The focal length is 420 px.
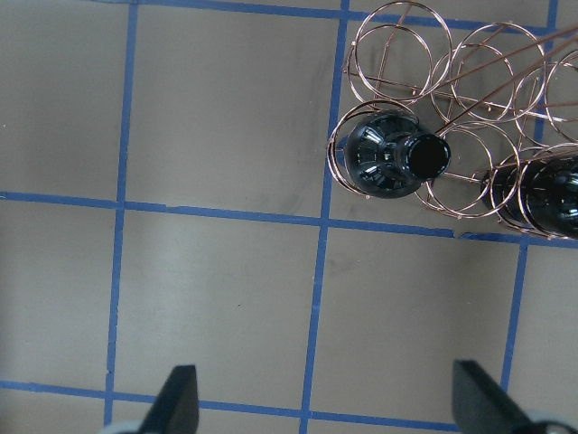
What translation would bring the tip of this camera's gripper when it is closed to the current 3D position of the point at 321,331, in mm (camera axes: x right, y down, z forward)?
(26, 80, 346)

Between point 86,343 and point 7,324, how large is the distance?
3.99 inches

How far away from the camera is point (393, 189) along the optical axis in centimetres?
33.0

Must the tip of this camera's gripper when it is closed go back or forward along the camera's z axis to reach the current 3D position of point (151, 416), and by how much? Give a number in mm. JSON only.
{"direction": "back", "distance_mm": 48}

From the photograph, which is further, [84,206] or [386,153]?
[84,206]

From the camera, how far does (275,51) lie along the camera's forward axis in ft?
1.578

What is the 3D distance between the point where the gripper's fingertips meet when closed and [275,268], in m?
0.343

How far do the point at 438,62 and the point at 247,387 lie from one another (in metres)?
0.443

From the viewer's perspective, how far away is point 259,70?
48.3cm

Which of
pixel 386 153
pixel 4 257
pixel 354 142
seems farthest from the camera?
pixel 4 257

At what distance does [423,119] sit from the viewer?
0.485 meters

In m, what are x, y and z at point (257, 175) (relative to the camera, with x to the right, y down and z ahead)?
(-0.039, -0.048, 0.493)

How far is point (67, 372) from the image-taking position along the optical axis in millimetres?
520

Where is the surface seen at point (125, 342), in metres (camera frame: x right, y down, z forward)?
(-0.203, 0.153, 0.515)

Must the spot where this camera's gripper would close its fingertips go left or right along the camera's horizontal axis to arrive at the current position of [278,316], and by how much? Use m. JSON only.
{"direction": "left", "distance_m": 0.027}

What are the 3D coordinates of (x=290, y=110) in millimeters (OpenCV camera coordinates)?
(-1, -123, 486)

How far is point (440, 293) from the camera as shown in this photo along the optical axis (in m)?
0.499

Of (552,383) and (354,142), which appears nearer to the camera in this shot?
(354,142)

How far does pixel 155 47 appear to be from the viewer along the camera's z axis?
1.588 feet

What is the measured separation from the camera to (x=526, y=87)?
0.479m

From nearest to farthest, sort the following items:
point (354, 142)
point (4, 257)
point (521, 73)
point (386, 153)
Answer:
point (386, 153) < point (354, 142) < point (521, 73) < point (4, 257)

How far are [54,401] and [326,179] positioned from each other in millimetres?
437

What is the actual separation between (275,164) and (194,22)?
0.610 feet

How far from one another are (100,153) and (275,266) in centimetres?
24.6

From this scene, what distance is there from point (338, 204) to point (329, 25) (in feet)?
0.669

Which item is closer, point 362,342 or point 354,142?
point 354,142

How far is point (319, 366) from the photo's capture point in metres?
0.510
